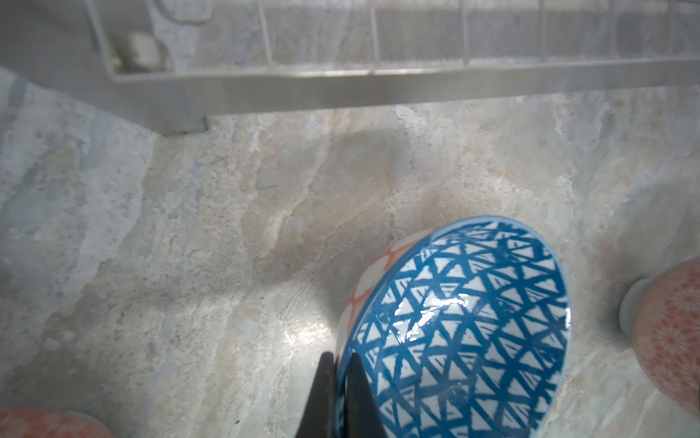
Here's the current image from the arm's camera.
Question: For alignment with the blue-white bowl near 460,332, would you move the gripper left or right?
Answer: Right.

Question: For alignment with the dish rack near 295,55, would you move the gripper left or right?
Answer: Left.

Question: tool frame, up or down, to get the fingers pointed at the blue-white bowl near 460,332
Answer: Down.

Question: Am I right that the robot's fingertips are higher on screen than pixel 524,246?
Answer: No.

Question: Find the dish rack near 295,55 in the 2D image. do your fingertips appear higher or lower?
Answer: Lower.

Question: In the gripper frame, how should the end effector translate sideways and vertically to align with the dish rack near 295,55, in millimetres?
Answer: 22 millimetres to the left and 103 millimetres up.

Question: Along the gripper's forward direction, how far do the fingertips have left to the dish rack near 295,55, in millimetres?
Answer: 82 millimetres.

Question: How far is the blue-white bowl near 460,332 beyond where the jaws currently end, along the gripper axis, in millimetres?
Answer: 37 millimetres.

